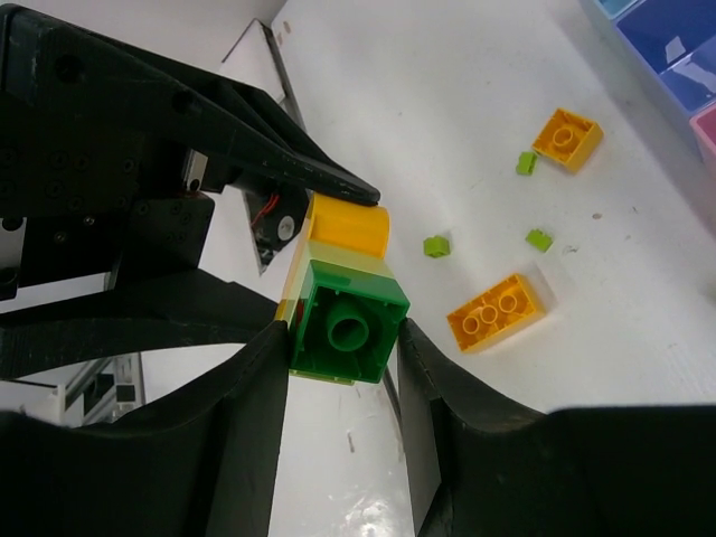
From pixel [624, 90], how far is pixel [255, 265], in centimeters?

About 43.2 centimeters.

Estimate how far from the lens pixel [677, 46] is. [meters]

Roughly 0.264 meters from the viewpoint.

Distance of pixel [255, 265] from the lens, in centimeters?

Somewhere near 57.0 centimeters.

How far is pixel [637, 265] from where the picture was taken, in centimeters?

Around 27.5 centimeters.

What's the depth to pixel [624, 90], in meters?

The depth is 0.298 meters.

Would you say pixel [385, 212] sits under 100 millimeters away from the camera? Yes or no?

No.

